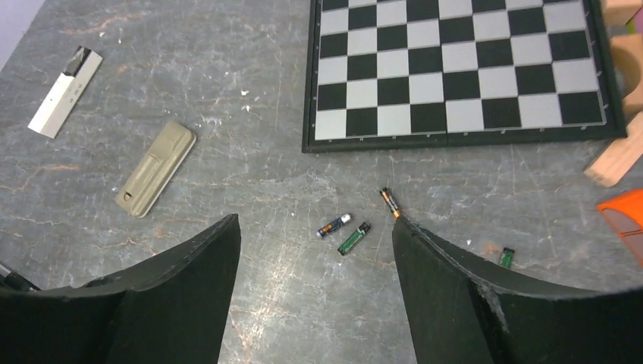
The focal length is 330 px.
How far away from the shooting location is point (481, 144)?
332mm

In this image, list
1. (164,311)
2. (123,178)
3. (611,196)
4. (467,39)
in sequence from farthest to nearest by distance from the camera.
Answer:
(123,178)
(467,39)
(611,196)
(164,311)

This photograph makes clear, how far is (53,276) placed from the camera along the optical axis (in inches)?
17.37

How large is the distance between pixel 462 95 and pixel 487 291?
1.073 ft

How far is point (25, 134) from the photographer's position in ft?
1.739

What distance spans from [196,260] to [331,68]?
34.5cm

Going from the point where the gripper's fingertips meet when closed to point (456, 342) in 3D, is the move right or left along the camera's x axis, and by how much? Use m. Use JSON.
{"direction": "right", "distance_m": 0.035}

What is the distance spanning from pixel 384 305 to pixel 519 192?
178 millimetres

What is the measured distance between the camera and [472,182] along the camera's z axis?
1.123 feet

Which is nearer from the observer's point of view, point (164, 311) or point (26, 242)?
point (164, 311)

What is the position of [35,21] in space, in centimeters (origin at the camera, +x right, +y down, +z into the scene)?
(-52.8, -30.0, 60.5)

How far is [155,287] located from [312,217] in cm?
30.4

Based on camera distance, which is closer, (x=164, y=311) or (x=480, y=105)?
(x=164, y=311)

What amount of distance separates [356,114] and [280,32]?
18.5cm

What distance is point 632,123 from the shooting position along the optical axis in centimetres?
30.3

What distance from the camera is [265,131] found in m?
0.420

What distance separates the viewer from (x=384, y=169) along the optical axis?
0.369 m

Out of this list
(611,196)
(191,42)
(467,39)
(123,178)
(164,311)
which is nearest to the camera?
(164,311)

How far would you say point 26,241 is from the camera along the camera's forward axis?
18.48 inches

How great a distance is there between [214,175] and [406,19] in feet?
0.996

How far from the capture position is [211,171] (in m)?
0.424

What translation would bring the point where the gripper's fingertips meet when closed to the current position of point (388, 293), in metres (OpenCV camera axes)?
(0.072, 0.096, 0.184)

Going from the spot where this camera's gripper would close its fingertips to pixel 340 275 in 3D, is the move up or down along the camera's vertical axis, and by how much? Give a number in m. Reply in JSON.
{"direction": "down", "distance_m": 0.082}

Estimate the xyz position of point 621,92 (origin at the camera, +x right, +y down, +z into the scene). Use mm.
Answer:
(292, -87, 315)

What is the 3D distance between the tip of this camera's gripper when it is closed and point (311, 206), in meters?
0.229

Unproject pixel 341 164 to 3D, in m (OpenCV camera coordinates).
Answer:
(0.025, -0.021, 0.383)
